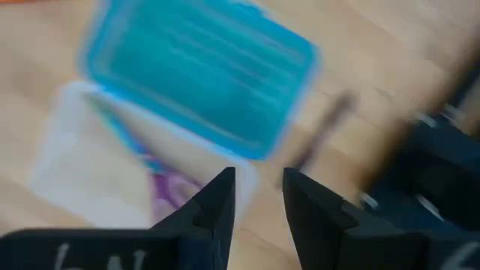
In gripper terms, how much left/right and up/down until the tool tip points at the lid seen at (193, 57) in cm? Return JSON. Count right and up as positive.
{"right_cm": -5.9, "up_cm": 4.2}
